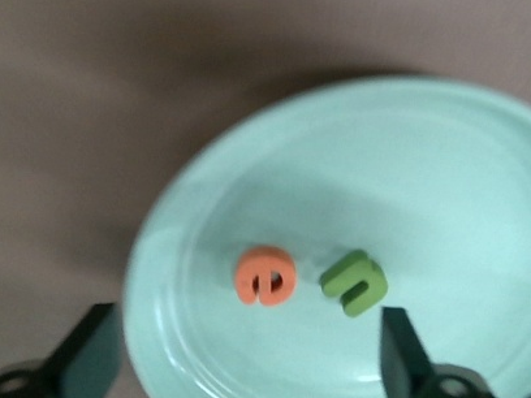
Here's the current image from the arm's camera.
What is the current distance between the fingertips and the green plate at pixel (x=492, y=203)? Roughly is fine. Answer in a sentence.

The Euclidean distance from the gripper fingertips to the green plate at pixel (x=492, y=203) is 11 centimetres.

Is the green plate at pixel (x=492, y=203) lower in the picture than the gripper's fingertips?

No.

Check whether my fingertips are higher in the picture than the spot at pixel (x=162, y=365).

Yes.

